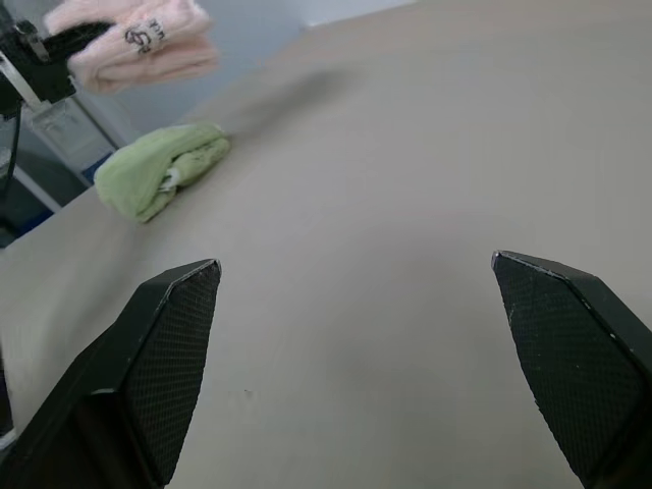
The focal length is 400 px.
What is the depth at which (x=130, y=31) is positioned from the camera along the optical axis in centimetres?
40.5

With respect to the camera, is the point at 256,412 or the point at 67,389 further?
the point at 256,412

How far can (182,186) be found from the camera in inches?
19.98

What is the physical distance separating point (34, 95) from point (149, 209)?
0.520 ft

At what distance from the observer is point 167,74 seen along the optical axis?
0.44m

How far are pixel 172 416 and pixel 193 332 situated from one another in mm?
17

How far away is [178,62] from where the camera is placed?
436mm

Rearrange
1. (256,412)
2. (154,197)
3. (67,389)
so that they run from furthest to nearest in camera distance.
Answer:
1. (154,197)
2. (256,412)
3. (67,389)

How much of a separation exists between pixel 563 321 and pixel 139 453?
7.7 centimetres

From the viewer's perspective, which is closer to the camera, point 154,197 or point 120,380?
point 120,380

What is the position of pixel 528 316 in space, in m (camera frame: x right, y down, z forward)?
(0.045, 0.016, 0.086)

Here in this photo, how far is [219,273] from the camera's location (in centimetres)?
10.6

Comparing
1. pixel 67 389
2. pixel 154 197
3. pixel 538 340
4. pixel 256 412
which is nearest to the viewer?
pixel 67 389

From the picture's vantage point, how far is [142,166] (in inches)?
18.90

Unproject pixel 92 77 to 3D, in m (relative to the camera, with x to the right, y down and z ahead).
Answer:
(-0.239, -0.174, 0.415)

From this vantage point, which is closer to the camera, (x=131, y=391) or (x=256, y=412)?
(x=131, y=391)

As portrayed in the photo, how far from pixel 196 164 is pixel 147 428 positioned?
46.7 cm

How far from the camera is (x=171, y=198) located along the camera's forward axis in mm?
490

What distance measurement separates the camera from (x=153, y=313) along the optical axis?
0.07 m

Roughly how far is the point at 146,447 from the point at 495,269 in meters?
0.09

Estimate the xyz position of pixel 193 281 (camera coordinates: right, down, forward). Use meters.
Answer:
(-0.027, 0.008, 0.084)

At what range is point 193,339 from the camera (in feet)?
0.27
